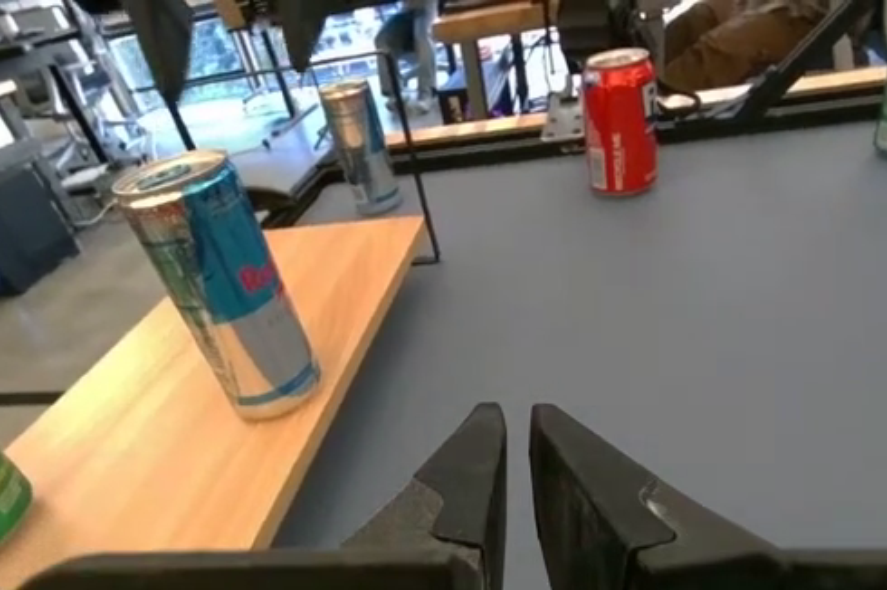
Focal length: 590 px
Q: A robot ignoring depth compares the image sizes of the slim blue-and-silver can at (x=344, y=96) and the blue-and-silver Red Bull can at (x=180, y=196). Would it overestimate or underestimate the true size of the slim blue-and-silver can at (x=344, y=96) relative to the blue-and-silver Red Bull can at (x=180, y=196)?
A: Underestimate
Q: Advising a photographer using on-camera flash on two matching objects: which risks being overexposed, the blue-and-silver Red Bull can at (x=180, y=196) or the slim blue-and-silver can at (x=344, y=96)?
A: The blue-and-silver Red Bull can
